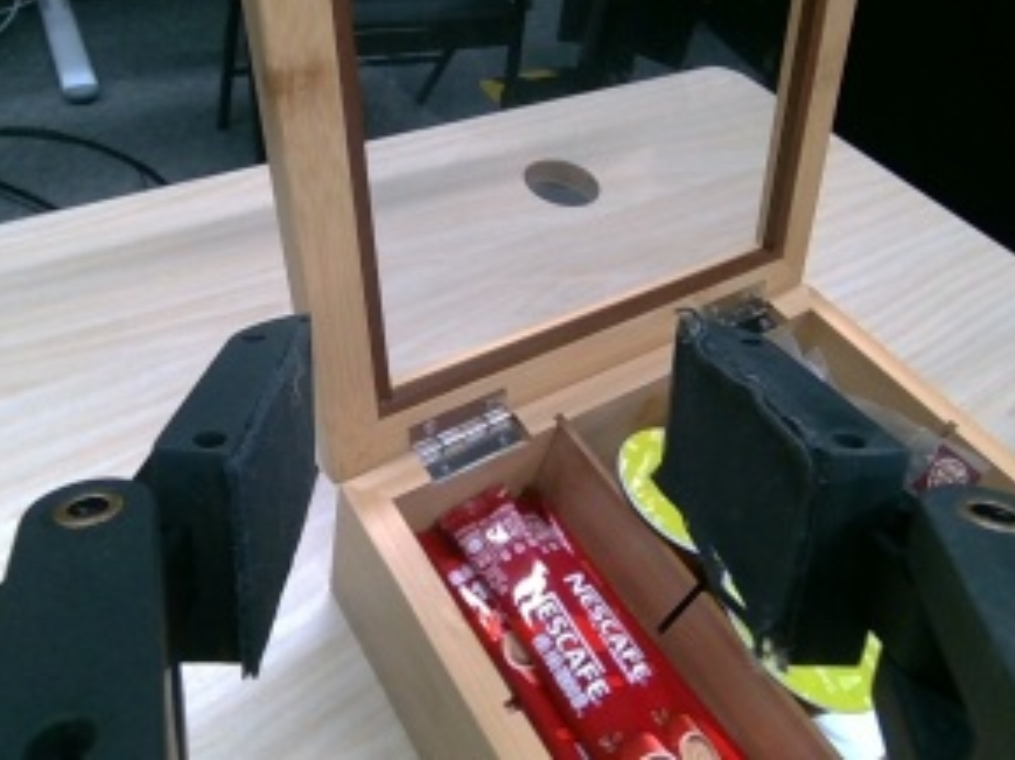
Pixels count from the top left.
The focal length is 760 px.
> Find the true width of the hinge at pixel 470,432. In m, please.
I'd estimate 0.018 m.
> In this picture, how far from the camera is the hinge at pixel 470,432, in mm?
Around 253 mm.
